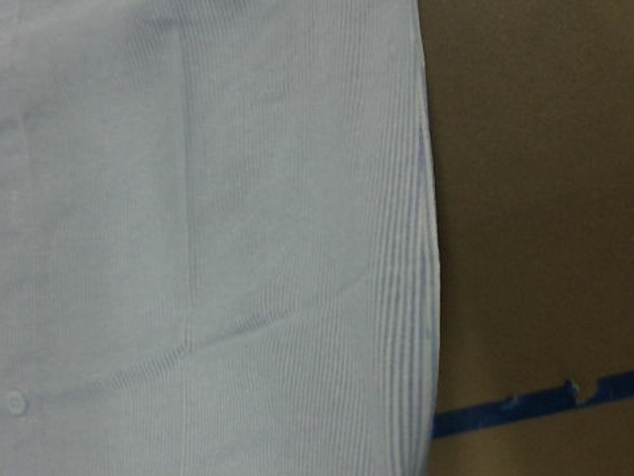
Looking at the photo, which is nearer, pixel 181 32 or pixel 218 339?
pixel 218 339

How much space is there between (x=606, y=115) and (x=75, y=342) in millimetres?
277

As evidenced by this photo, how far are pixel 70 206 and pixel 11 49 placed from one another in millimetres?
108

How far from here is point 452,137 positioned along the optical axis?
27.5 centimetres

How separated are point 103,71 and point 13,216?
0.10 meters

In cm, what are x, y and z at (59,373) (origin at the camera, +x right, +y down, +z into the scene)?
(-13.0, 6.9, 31.8)

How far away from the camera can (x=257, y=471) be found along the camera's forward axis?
0.27 metres

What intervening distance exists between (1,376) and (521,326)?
0.851 ft

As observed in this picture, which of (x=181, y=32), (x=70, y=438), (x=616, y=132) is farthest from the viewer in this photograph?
(x=181, y=32)

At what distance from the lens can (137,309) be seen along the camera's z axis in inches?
12.42

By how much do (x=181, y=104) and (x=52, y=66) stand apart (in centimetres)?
9.1

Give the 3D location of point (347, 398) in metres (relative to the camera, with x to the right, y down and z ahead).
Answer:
(0.013, 0.067, 0.258)

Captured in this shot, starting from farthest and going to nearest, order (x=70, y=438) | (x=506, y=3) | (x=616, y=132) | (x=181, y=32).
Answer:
(x=181, y=32), (x=70, y=438), (x=506, y=3), (x=616, y=132)

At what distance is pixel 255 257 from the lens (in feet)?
0.97

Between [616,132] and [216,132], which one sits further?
[216,132]

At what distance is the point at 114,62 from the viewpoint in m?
0.34

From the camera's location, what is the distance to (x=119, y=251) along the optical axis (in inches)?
12.80

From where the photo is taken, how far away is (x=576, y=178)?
0.838 ft

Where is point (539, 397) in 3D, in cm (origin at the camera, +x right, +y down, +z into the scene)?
(9.1, 6.5, 24.8)

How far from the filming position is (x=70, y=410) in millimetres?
314

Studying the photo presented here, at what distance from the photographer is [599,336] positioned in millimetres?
245

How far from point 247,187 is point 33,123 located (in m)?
0.14
